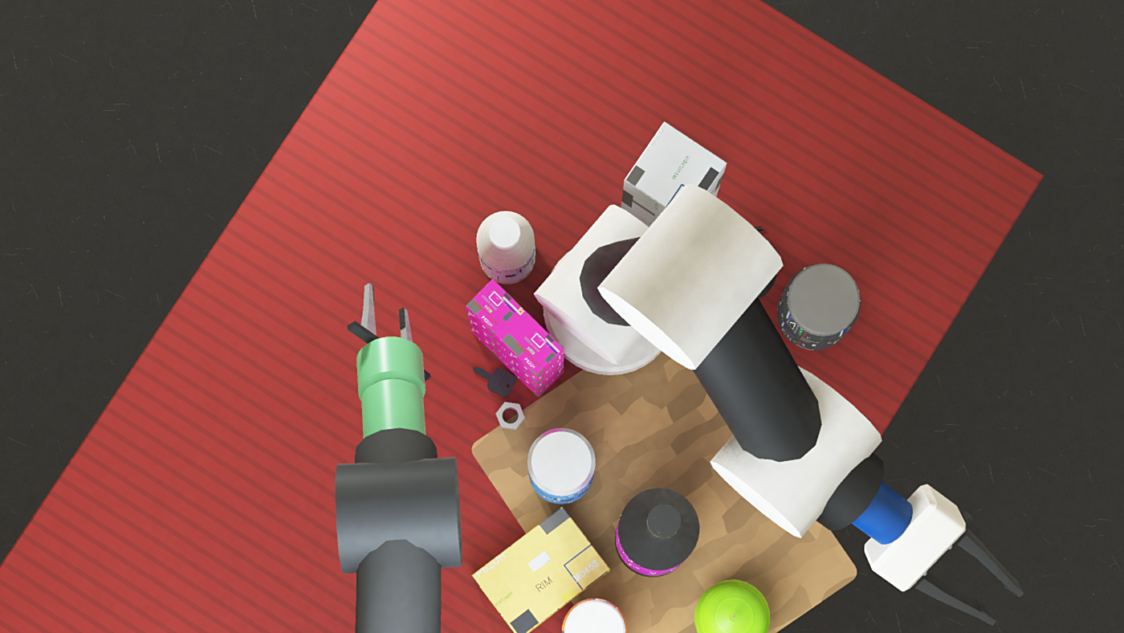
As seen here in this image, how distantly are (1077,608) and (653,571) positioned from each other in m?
1.120

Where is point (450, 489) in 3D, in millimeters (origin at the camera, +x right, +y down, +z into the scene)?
(-98, 153, 2303)

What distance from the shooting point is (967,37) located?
355.0 centimetres

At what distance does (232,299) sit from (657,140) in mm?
487

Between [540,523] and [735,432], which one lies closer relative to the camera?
[735,432]

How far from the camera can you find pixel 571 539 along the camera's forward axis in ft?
8.499

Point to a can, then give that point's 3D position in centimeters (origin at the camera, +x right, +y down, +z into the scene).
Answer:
[561, 465], at (0.0, 14.4, 252.5)

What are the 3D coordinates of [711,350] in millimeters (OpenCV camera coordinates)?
(124, 28, 2163)

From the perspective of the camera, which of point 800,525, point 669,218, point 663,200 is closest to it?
point 669,218

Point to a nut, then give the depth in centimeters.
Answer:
[515, 407], 264.1 centimeters

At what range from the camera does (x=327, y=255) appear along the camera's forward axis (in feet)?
8.784

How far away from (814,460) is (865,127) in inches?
21.13

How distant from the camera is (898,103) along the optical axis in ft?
8.860

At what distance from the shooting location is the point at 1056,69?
354.4cm

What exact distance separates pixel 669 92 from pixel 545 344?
0.367 meters

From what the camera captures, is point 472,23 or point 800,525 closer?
point 800,525

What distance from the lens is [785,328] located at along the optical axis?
2.628 m

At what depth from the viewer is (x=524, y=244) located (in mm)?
2562

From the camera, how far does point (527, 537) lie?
101.99 inches
